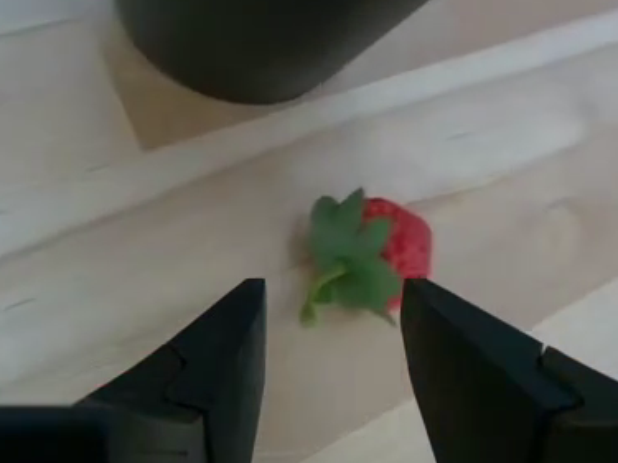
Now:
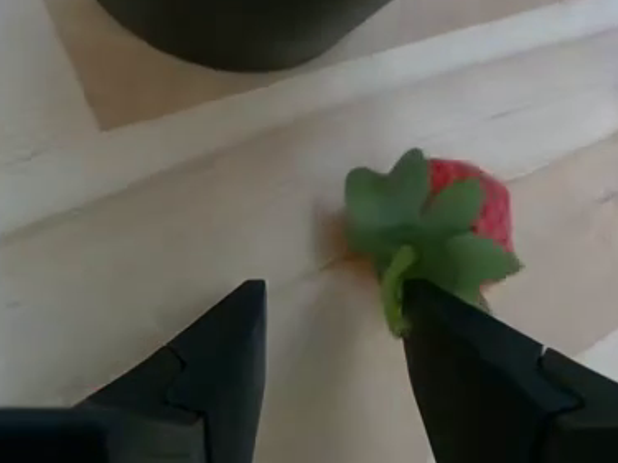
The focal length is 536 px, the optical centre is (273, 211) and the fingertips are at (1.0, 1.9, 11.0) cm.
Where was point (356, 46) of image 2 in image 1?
[343, 82]
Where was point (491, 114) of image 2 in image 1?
[453, 135]
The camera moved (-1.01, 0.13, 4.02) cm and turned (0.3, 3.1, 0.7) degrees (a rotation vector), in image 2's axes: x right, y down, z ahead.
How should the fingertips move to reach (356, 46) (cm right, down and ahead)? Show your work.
In image 1: (343, 82)
Lens distortion: small
Without the rotation = (343, 82) rotated by (-0.3, -3.1, -0.7) degrees = (312, 85)
Parallax in x = 312 - 356 = -44 px
Pixels from centre = 312 - 273 = 39 px
Depth = (focal length × move right - pixels from centre × move ahead) / parallax = (536 × (-1.01) - 39 × 4.02) / (-44) = (-541.36 - 156.78) / (-44) = -698.14 / (-44) = 15.9 cm
Right of the camera = (x - centre x) × depth / focal length = (356 - 273) × 15.9 / 536 = 2.5 cm
Down from the camera = (y - centre y) × depth / focal length = (46 - 211) × 15.9 / 536 = -4.9 cm
Offset = (right, down, depth) - fingertips = (2.5, -4.9, 15.9) - (1.0, 1.9, 11.0) = (1.5, -6.8, 4.9) cm
Is that point where the fingertips would close? no
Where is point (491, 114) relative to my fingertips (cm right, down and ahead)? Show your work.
In image 1: (453, 135)
Lens distortion: small
Without the rotation = (453, 135) rotated by (-0.3, -3.1, -0.7) degrees = (420, 137)
Parallax in x = 420 - 491 = -71 px
Pixels from centre = 420 - 273 = 147 px
Depth = (focal length × move right - pixels from centre × move ahead) / parallax = (536 × (-1.01) - 147 × 4.02) / (-71) = (-541.36 - 590.94) / (-71) = -1132.3 / (-71) = 15.9 cm
Right of the camera = (x - centre x) × depth / focal length = (491 - 273) × 15.9 / 536 = 6.5 cm
Down from the camera = (y - centre y) × depth / focal length = (114 - 211) × 15.9 / 536 = -2.9 cm
Offset = (right, down, depth) - fingertips = (6.5, -2.9, 15.9) - (1.0, 1.9, 11.0) = (5.5, -4.8, 4.9) cm
Is that point where the fingertips would close? no
